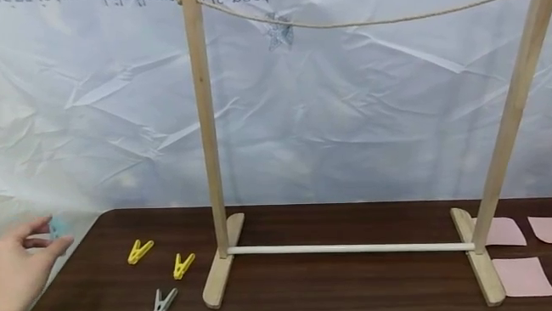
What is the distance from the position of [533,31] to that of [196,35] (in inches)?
13.91

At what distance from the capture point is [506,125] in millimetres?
457

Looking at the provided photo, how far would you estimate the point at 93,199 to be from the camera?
2.668 feet

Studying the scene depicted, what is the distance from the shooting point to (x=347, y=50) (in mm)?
524

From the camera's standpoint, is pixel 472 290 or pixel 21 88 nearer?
pixel 472 290

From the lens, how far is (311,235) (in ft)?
2.304

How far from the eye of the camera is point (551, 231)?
24.81 inches

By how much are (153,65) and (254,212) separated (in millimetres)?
359

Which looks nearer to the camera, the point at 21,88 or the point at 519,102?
the point at 519,102

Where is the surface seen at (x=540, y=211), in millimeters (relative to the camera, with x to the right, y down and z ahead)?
(496, 115, 688)

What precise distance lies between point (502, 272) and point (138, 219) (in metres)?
0.704

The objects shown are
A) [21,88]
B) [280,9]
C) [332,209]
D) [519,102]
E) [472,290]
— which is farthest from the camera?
[332,209]

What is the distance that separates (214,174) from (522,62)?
0.416 metres

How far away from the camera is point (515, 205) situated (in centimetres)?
71.6

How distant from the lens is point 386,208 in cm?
78.6

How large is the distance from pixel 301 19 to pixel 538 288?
1.772 ft

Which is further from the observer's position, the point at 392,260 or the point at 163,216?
the point at 163,216

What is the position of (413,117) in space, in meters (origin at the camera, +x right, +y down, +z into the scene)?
(0.215, -0.066, 0.600)

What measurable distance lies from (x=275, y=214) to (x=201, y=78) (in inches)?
15.44

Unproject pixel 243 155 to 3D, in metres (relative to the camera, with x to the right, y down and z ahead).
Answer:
(-0.054, 0.001, 0.678)

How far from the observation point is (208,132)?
0.527 m

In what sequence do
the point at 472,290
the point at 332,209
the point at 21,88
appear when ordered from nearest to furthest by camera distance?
the point at 472,290
the point at 21,88
the point at 332,209

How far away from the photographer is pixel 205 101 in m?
0.496
